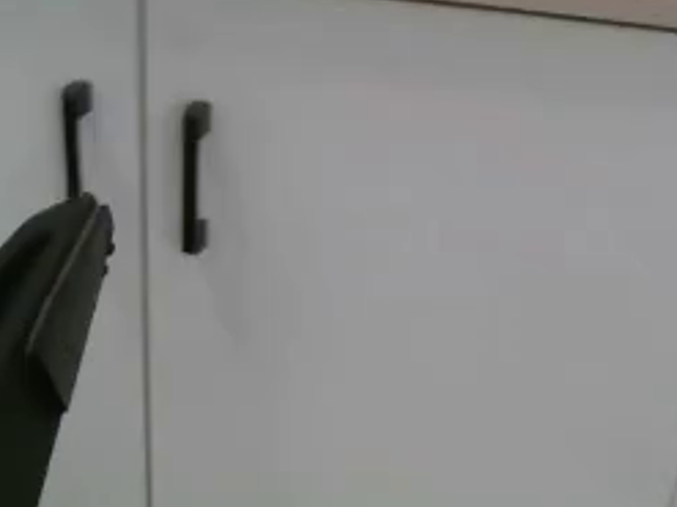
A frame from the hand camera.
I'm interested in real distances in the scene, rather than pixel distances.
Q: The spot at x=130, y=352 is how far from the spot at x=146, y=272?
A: 6.7 cm
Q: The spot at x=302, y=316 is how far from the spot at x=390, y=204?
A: 10.5 cm
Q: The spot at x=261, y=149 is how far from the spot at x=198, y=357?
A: 16.6 cm
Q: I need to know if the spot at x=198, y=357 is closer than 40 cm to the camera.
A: No
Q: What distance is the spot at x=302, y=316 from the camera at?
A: 62.2 cm
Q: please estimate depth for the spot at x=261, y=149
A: 58.1 cm
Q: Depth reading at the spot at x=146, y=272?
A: 63.3 cm
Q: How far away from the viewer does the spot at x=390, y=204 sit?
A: 57.7 cm
